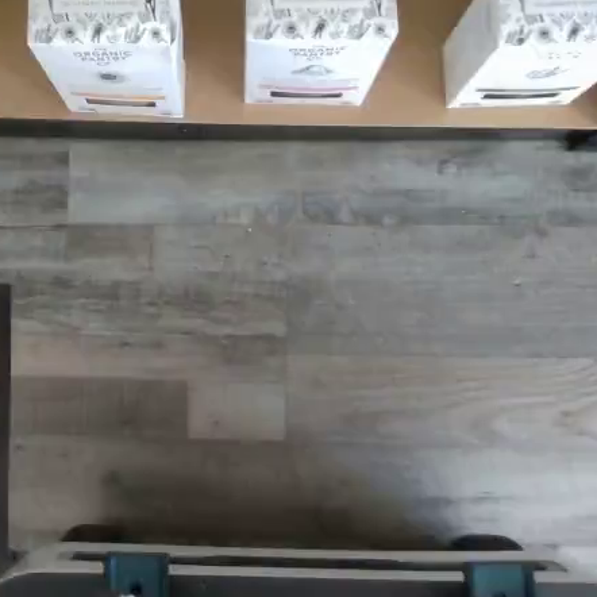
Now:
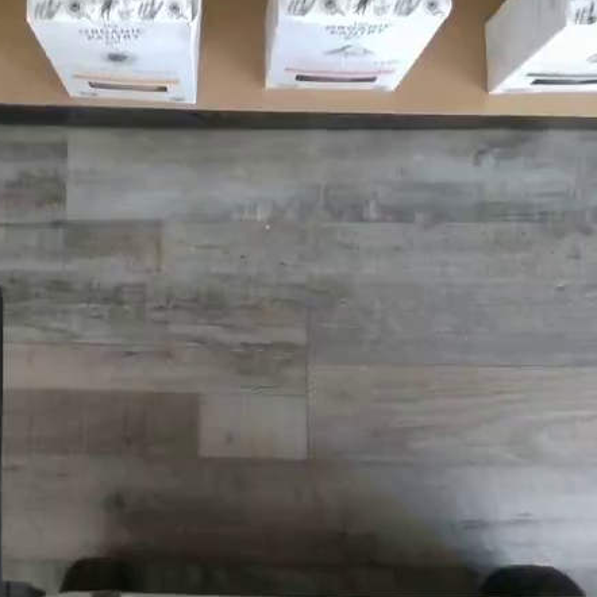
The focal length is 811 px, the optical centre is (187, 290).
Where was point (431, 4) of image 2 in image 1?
[379, 29]
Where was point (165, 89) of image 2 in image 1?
[154, 105]
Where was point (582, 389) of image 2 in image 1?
[539, 377]
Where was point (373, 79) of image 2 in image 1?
[339, 94]
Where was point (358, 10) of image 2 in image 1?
[316, 34]
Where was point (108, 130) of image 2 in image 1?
[107, 142]
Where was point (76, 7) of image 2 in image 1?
[70, 33]
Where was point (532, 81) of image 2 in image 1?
[483, 96]
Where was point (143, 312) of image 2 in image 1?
[138, 307]
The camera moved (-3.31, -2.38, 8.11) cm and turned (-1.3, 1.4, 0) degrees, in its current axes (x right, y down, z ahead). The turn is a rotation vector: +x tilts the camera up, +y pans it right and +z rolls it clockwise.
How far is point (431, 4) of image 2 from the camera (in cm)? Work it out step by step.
Same point in image 1: (379, 29)
Lens distortion: small
Without the rotation = (379, 29) rotated by (1.3, -1.4, 0) degrees = (360, 10)
Disparity in x = 360 − 431 = -71 px
Pixels from centre = 360 − 187 = 173 px
Depth = (focal length × move right − pixels from centre × move ahead) ÷ disparity = (811 × (-3.31) − 173 × 8.11) ÷ (-71) = (-2684.41 − 1403.03) ÷ (-71) = -4087.44 ÷ (-71) = 57.6 cm
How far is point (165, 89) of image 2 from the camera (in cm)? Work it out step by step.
Same point in image 1: (154, 105)
Lens distortion: small
Without the rotation = (154, 105) rotated by (1.3, -1.4, 0) degrees = (134, 85)
Disparity in x = 134 − 165 = -31 px
Pixels from centre = 134 − 187 = -53 px
Depth = (focal length × move right − pixels from centre × move ahead) ÷ disparity = (811 × (-3.31) − (-53) × 8.11) ÷ (-31) = (-2684.41 − (-429.83)) ÷ (-31) = -2254.58 ÷ (-31) = 72.7 cm
